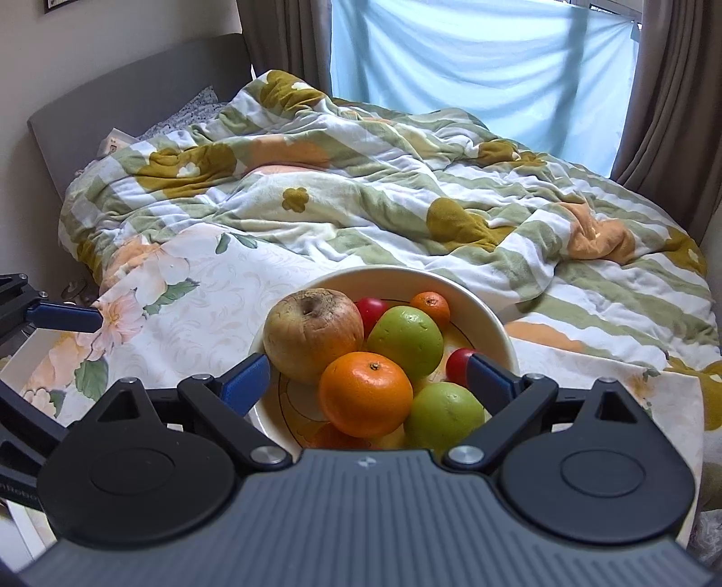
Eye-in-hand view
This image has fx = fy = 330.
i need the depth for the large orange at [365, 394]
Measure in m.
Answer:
~0.176 m
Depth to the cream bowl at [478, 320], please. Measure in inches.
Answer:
~10.2 in
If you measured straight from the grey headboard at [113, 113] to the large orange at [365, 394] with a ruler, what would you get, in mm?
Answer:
~1301 mm
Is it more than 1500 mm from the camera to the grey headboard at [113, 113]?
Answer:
No
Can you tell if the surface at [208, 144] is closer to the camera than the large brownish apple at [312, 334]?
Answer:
No
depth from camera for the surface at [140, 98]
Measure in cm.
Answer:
~92.5 cm
